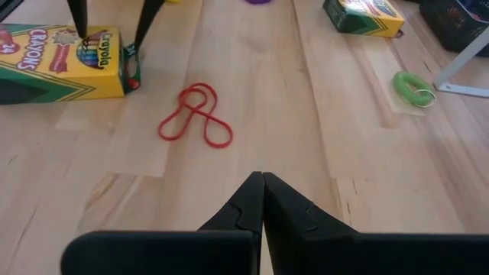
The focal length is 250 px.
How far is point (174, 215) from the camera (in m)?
0.17
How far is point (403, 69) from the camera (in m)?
0.33
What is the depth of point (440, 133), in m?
0.27
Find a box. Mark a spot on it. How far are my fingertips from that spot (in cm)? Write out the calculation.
Where the fingertips would meet: pixel (266, 181), depth ≈ 10.9 cm
Box: pixel (369, 17), depth ≈ 34.7 cm
Forward = object depth - fingertip depth = 34.7 - 10.9 = 23.8 cm
Right of the fingertips ≈ 16.9 cm
Down from the fingertips ≈ -19.0 cm
Straight-line distance = sqrt(forward^2 + right^2 + down^2) = sqrt(23.8^2 + 16.9^2 + (-19.0)^2) = 34.8 cm
